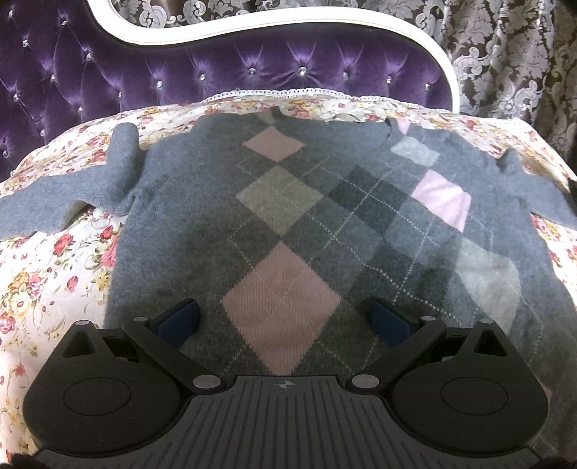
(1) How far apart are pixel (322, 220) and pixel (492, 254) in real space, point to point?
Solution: It's about 134 mm.
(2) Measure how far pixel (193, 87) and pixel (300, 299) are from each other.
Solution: Looks like 477 mm.
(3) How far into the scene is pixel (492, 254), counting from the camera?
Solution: About 157 mm.
